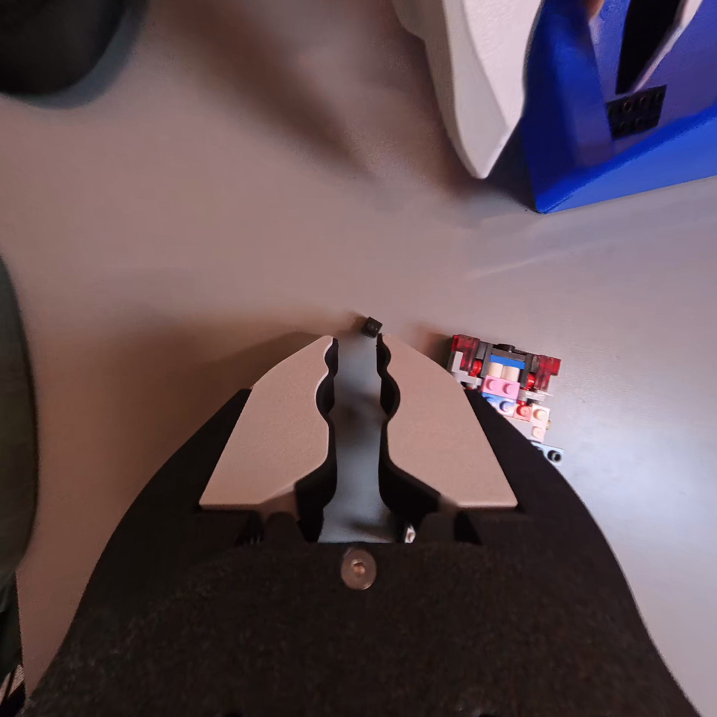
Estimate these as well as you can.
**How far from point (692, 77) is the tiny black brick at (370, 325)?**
The distance is about 20.6 centimetres.

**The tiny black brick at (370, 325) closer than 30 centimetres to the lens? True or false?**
true

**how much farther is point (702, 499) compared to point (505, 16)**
Looks like 8.8 centimetres.

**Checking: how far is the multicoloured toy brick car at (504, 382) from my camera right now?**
Approximately 13.9 centimetres.

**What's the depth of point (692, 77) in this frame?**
15.2 centimetres or so.

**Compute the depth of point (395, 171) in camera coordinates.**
That's 15.7 centimetres.

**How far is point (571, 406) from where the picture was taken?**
Approximately 15.8 centimetres.

